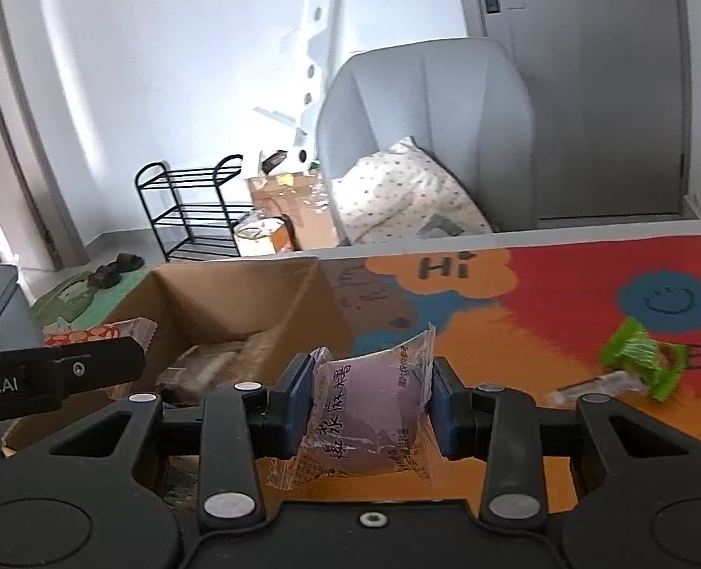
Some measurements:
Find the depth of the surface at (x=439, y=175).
Its depth is about 97 centimeters.
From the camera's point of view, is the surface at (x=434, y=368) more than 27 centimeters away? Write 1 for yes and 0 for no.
0
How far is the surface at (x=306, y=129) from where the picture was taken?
Roughly 186 centimeters from the viewpoint.
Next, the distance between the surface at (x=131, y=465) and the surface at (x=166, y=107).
That's roughly 244 centimeters.
